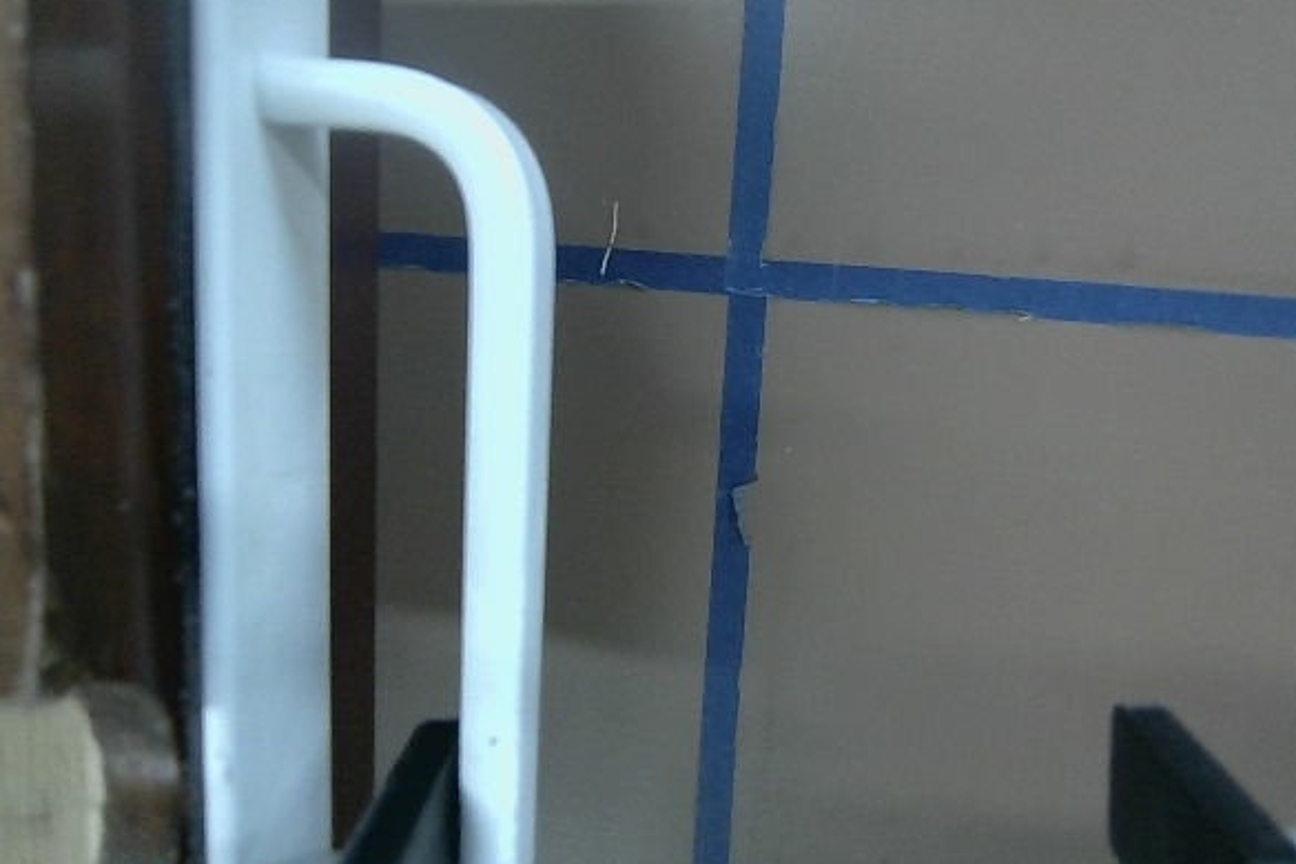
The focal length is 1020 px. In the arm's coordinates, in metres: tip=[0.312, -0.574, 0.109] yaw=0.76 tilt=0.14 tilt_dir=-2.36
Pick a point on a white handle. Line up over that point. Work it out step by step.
White handle: pixel (269, 89)
Where the gripper would land: (819, 539)
Offset right in the image ≈ -0.062 m
Offset up in the image ≈ 0.096 m
Image right, in the arm's axes = (cos(yaw), sin(yaw)) = (cos(0.76), sin(0.76)) = (0.725, 0.689)
Image up, in the arm's axes = (-sin(yaw), cos(yaw)) = (-0.689, 0.725)
Move = offset right · image right + offset up · image up = -0.062 · (0.725, 0.689) + 0.096 · (-0.689, 0.725) = (-0.111, 0.027) m
Target = tip + move = (0.312, -0.574) + (-0.111, 0.027) = (0.201, -0.547) m
Distance to move = √((-0.111)² + 0.027²) = 0.114 m
Lined up before the move (within 0.02 m)? 0.114 ≥ 0.02, so no
